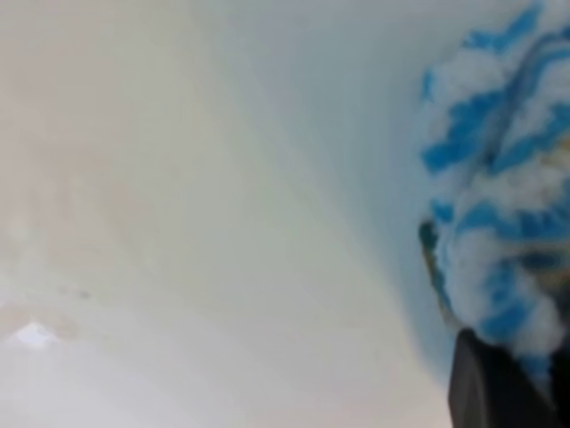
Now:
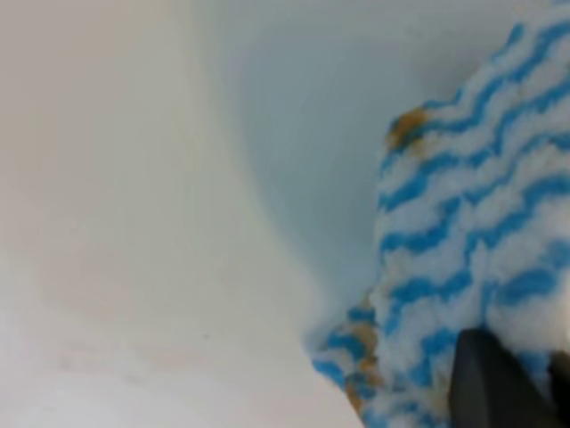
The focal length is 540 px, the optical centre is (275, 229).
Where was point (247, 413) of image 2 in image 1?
[131, 411]
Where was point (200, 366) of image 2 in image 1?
[59, 332]
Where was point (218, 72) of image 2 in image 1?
out of view
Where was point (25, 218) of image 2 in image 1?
out of view
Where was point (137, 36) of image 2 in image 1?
out of view
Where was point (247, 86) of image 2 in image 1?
out of view
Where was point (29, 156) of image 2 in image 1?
out of view
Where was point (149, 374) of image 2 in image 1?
out of view
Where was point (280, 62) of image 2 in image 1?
out of view
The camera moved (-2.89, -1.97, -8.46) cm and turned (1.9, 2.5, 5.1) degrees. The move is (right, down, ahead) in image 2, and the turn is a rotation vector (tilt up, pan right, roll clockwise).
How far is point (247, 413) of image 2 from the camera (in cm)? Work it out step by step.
In image 1: (131, 411)
Lens distortion: small
Corrected for the turn = (131, 411) rotated by (-1.9, -2.5, -5.1) degrees = (122, 447)
Parallax in x = 122 − 247 = -125 px
Pixels from centre = 122 − 275 = -153 px
Depth = (focal length × move right − pixels from centre × move ahead) / parallax = (540 × (-2.89) − (-153) × (-8.46)) / (-125) = (-1560.6 − 1294.38) / (-125) = -2854.98 / (-125) = 22.8 cm
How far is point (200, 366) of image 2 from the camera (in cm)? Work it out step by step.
In image 1: (59, 332)
Lens distortion: small
Corrected for the turn = (59, 332) rotated by (-1.9, -2.5, -5.1) degrees = (41, 373)
Parallax in x = 41 − 200 = -159 px
Pixels from centre = 41 − 275 = -234 px
Depth = (focal length × move right − pixels from centre × move ahead) / parallax = (540 × (-2.89) − (-234) × (-8.46)) / (-159) = (-1560.6 − 1979.64) / (-159) = -3540.24 / (-159) = 22.3 cm
